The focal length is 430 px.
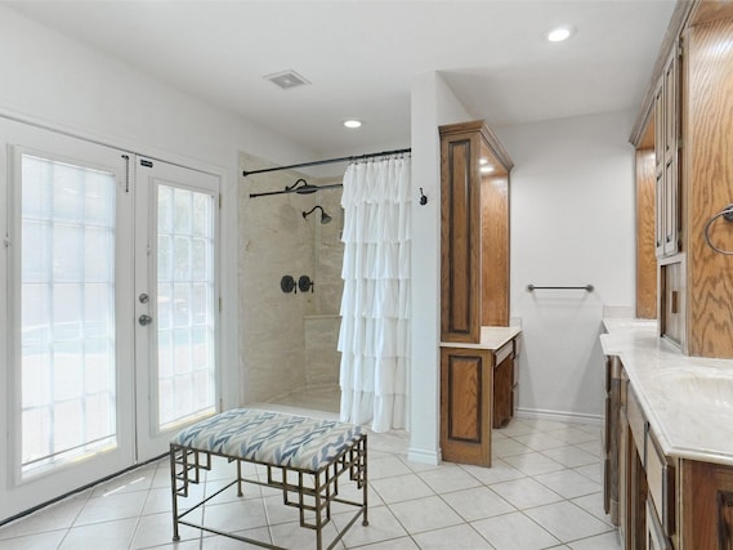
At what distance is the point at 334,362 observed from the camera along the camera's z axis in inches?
180

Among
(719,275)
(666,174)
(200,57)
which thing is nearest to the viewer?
(719,275)

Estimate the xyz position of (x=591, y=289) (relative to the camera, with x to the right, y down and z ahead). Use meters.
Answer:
(1.86, 0.12, 3.53)

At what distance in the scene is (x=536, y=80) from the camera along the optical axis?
290 cm

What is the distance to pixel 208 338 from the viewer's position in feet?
10.7

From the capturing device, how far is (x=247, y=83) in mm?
2902

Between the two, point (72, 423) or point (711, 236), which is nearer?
point (711, 236)

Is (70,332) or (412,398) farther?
(412,398)

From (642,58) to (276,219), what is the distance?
119 inches

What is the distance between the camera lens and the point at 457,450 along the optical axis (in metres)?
2.73

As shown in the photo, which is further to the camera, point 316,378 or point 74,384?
point 316,378

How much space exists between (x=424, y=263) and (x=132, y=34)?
82.9 inches

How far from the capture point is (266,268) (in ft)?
12.9

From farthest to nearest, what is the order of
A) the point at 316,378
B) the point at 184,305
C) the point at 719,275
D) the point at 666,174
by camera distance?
the point at 316,378 > the point at 184,305 > the point at 666,174 > the point at 719,275

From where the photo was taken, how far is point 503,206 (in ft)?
12.3

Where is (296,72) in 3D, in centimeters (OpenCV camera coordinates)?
(-45, -130, 275)

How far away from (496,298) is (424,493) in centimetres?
192

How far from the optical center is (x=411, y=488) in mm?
2408

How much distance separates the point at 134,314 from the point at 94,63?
1.49 m

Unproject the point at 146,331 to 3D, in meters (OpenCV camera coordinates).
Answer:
(-1.43, 0.37, 2.75)

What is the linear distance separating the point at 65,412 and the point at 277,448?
4.44 ft

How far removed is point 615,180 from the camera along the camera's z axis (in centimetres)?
348

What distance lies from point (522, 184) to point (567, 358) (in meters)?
1.54
